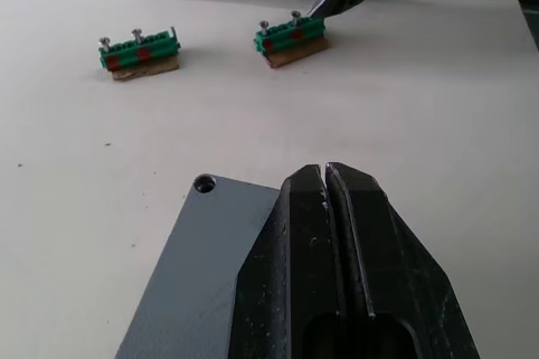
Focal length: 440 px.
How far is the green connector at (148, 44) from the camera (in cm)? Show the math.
True size ≈ 4.7 cm
Edge pixels: (100, 56), (176, 38)
Size in the image = √((176 − 100)² + (56 − 38)²) = 78 px
Depth = focal length × true size / size in the image = 440 × 4.7 / 78 = 26.5 cm
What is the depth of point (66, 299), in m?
0.19
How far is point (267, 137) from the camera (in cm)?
24.4
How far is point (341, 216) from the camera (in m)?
0.07
